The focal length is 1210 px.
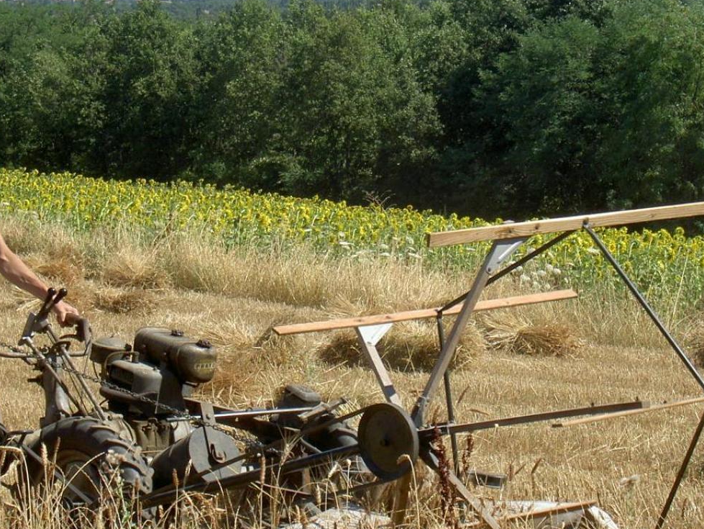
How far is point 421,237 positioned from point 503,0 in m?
44.6

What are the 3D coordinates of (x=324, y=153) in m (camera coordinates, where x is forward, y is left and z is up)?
(54.39, 1.23, 5.00)

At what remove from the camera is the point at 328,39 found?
176 ft

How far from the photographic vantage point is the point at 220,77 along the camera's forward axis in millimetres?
60598

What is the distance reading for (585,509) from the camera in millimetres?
4502

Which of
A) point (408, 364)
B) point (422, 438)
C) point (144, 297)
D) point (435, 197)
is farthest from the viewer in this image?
point (435, 197)

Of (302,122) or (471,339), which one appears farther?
(302,122)

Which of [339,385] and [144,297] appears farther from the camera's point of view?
[144,297]

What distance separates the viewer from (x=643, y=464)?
6465 millimetres

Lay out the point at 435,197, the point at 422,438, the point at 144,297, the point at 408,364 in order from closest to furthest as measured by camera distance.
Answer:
the point at 422,438
the point at 408,364
the point at 144,297
the point at 435,197

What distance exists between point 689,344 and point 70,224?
828 cm

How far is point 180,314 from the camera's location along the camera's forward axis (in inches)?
427

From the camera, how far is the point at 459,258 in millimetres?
12275

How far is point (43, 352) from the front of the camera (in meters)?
5.09

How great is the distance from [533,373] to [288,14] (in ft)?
192

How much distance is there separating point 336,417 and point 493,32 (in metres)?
53.0

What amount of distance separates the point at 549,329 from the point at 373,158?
44932 mm

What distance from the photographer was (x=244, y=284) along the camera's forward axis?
39.8 feet

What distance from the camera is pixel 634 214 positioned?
4.05 meters

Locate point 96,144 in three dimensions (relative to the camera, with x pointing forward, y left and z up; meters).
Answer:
(62.53, 13.32, 6.25)

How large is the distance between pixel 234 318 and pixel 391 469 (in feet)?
22.2

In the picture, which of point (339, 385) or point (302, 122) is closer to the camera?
point (339, 385)

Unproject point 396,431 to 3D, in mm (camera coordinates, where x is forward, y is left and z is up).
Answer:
(3717, -136, -510)
